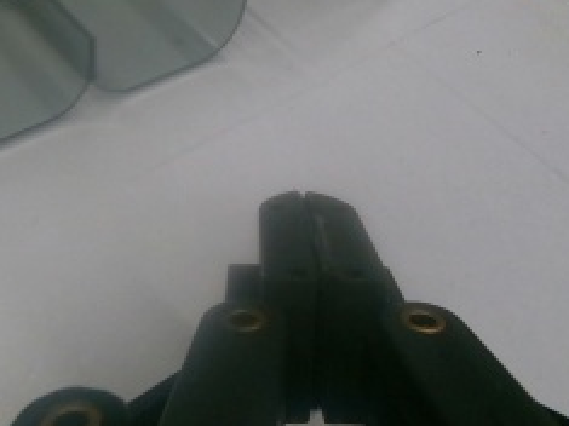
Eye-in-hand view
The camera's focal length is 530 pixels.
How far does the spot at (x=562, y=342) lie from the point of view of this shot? around 15.8 cm
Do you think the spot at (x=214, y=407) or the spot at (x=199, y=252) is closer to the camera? the spot at (x=214, y=407)
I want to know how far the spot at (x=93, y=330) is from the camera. around 12.1 cm
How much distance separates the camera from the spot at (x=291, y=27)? around 21.6 cm
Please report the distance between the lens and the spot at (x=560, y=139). around 22.2 cm
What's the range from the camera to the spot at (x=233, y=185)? around 15.9 cm
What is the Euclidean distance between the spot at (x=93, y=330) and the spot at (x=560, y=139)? around 19.6 cm
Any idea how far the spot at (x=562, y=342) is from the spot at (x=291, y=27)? around 15.0 cm
